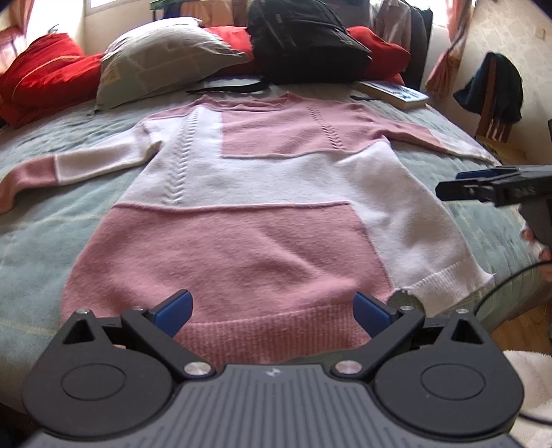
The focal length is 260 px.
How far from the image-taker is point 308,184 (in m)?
0.302

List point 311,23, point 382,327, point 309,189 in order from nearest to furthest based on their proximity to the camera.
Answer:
point 382,327 < point 309,189 < point 311,23

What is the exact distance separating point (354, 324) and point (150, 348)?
0.160 meters

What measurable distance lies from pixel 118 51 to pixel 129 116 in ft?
1.171

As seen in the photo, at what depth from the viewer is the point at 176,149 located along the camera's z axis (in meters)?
0.305

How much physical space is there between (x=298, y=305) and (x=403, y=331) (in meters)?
0.124

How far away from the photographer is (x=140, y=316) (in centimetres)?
8.4

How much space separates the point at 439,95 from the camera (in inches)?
62.59

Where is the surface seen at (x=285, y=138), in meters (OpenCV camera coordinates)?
(0.018, -0.143, 0.370)

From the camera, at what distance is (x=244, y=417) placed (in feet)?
0.136

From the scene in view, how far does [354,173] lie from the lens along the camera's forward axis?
0.323m

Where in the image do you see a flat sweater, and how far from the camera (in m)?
(241, 214), 0.256 m

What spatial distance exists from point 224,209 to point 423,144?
416 mm

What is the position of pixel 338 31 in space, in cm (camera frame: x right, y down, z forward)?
(19.6, -60.2, 57.7)

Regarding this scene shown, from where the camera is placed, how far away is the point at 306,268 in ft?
0.717

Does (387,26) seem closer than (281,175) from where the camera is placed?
No

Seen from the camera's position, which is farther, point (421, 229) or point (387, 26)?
point (387, 26)

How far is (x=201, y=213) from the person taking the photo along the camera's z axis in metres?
0.252
